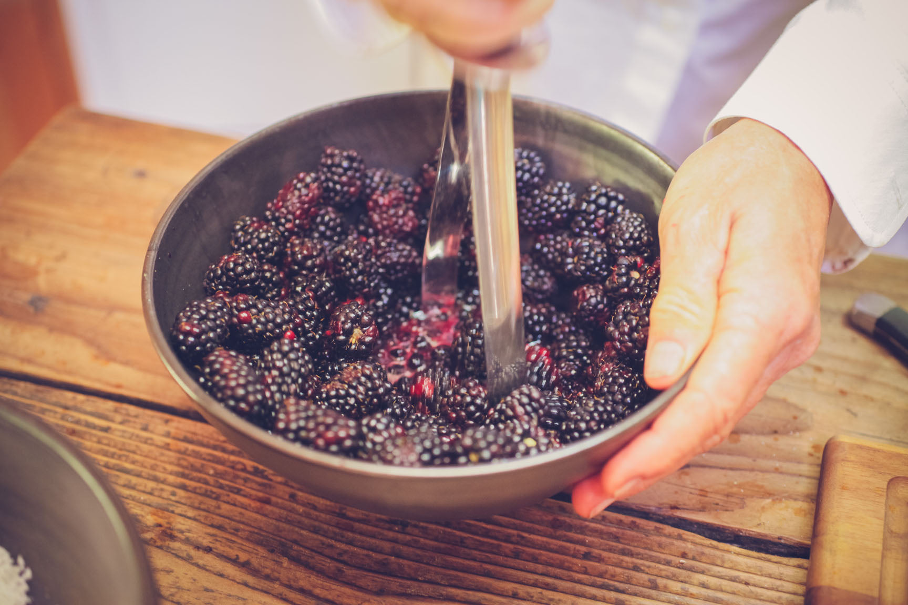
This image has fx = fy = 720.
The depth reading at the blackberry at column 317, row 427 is 26.9 centimetres.
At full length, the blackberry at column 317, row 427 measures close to 3.3 centimetres.
